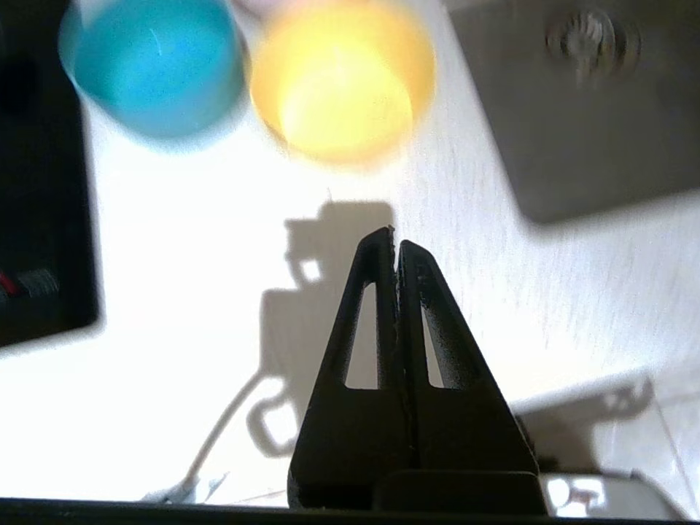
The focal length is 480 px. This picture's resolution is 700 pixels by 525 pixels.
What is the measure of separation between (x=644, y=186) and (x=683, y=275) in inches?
2.64

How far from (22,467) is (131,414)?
7.8 centimetres

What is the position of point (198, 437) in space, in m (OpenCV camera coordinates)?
(-0.099, 0.114, 0.305)

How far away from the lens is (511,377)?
0.303 meters

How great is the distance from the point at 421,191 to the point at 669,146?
18.3 centimetres

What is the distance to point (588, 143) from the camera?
346 millimetres

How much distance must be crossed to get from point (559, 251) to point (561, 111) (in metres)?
0.110

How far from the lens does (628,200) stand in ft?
1.092

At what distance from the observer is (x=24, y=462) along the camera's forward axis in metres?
0.305

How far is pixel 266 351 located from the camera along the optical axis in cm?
31.8

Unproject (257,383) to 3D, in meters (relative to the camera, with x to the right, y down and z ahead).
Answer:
(-0.062, 0.081, 0.313)

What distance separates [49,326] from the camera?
1.071 feet

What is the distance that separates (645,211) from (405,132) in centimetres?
17.8

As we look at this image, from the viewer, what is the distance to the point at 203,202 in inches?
13.80

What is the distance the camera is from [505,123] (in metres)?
0.353

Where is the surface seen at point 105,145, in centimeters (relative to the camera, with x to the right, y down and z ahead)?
(-19.2, -9.2, 36.8)

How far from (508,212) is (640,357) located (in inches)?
4.97

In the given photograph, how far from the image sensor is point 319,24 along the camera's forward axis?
0.344m
